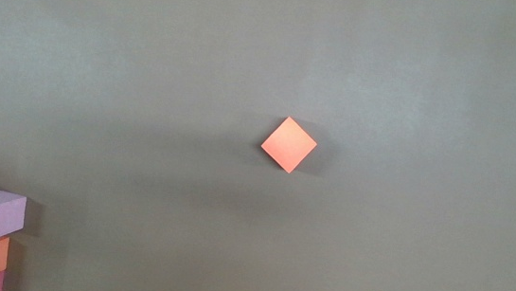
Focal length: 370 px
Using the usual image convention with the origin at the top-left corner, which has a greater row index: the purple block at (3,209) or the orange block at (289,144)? the purple block
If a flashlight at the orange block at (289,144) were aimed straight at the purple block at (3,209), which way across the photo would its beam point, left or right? left
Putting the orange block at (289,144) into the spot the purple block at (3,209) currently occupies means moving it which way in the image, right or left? left
